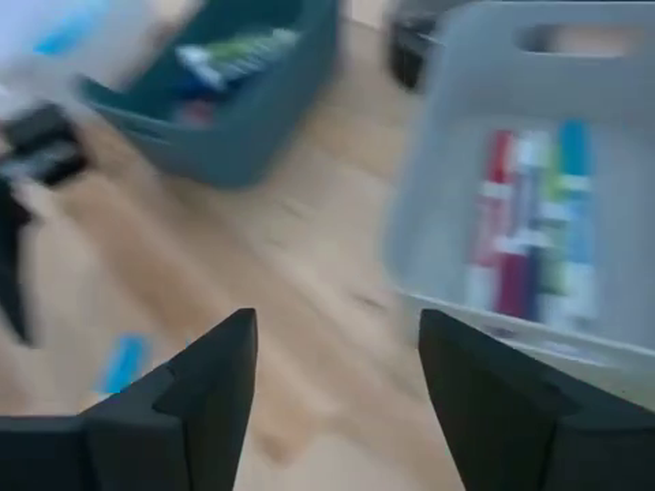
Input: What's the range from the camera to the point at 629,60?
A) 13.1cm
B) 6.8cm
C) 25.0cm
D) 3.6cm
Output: C)
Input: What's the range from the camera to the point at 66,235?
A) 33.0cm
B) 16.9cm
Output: A)
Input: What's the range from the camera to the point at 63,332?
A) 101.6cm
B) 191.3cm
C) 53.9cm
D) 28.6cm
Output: D)
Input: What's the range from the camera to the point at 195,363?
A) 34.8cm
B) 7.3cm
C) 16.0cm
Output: B)
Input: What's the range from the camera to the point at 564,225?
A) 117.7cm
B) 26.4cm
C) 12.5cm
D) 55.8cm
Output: B)
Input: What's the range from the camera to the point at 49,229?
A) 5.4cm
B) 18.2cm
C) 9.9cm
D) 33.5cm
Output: D)
